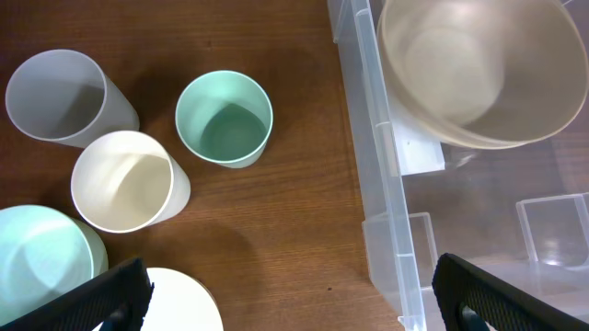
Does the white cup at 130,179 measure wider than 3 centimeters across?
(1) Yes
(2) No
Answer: 1
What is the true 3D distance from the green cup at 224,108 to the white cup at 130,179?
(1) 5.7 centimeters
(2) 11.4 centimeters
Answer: 2
